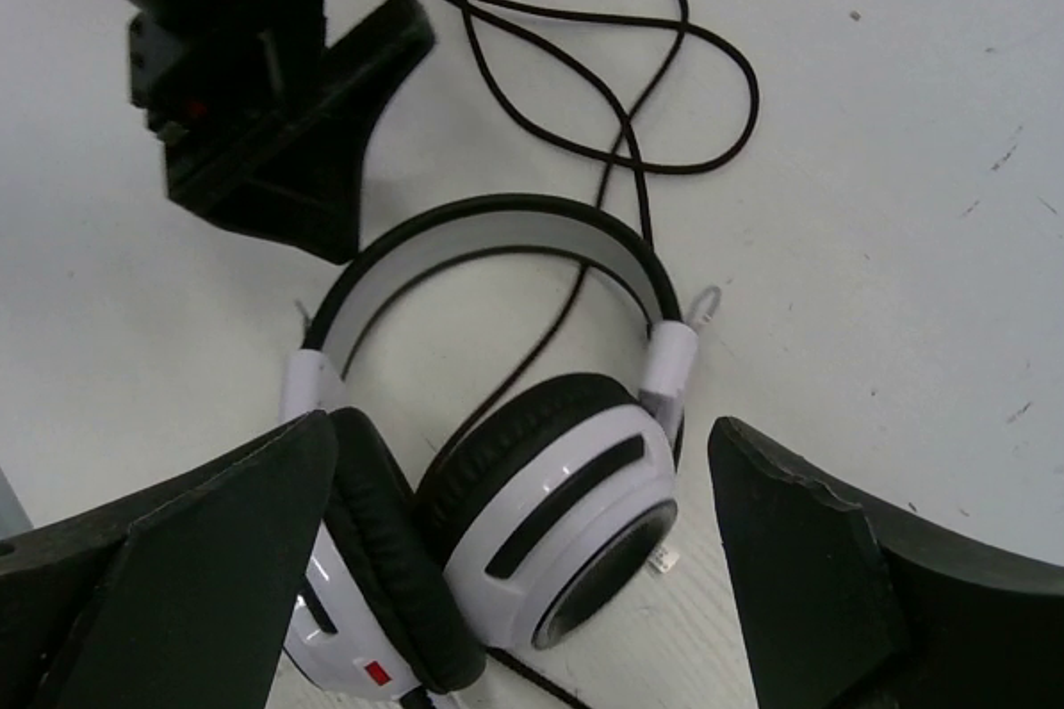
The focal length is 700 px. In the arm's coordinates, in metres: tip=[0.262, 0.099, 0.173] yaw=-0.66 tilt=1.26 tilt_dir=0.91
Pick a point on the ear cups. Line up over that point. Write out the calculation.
Ear cups: pixel (546, 513)
Spot straight below the gripper: (526, 484)
Gap right in the picture: about 0.006 m
Gap up in the picture: about -0.008 m
Picture right, in the arm's axes = (cos(yaw), sin(yaw)) = (cos(-0.66), sin(-0.66)) = (0.790, -0.613)
Picture up, in the arm's axes = (-sin(yaw), cos(yaw)) = (0.613, 0.790)
Move = gap right * picture right + gap up * picture up = 0.006 * (0.790, -0.613) + (-0.008) * (0.613, 0.790) = (0.000, -0.010) m
New position = tip + move = (0.262, 0.099) + (0.000, -0.010) = (0.262, 0.089) m
Length of the move = sqrt(0.000^2 + (-0.010)^2) = 0.010 m
Already lined up (within 0.02 m)? 0.010 < 0.02, so yes
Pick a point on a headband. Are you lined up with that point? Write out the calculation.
Headband: pixel (496, 236)
Spot straight below the gripper: (526, 484)
Gap right in the picture: about -0.018 m
Gap up in the picture: about 0.129 m
Picture right, in the arm's axes = (cos(yaw), sin(yaw)) = (cos(-0.66), sin(-0.66)) = (0.790, -0.613)
Picture up, in the arm's axes = (-sin(yaw), cos(yaw)) = (0.613, 0.790)
Move = gap right * picture right + gap up * picture up = -0.018 * (0.790, -0.613) + 0.129 * (0.613, 0.790) = (0.065, 0.113) m
New position = tip + move = (0.262, 0.099) + (0.065, 0.113) = (0.327, 0.212) m
Length of the move = sqrt(0.065^2 + 0.113^2) = 0.130 m
Lined up (within 0.02 m)? 0.130 >= 0.02, so no
